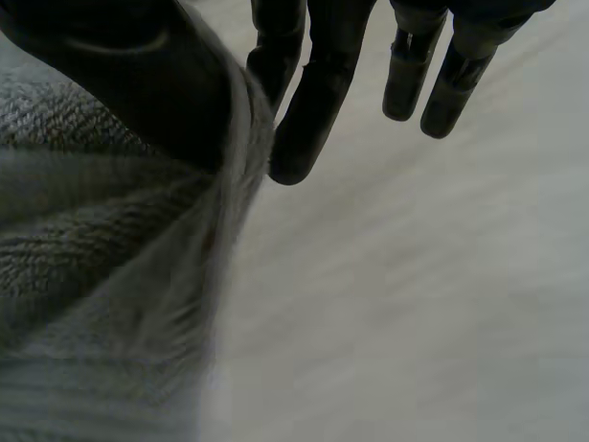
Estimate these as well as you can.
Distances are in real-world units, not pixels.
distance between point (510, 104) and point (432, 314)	355 millimetres
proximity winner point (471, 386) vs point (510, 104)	point (471, 386)
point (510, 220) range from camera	541 millimetres
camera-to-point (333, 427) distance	505 millimetres
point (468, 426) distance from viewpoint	475 millimetres
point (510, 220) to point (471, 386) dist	236 millimetres
